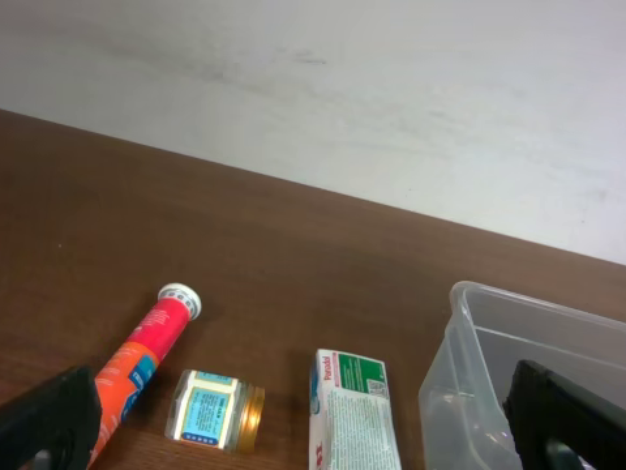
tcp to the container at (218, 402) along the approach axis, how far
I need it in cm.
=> 10.2 cm
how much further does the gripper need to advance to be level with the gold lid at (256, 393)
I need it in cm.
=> 11.5 cm
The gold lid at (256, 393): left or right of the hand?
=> left
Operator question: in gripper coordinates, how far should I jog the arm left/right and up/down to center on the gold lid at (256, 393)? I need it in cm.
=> 3.0 cm left, 12.4 cm down
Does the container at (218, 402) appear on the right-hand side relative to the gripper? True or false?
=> false
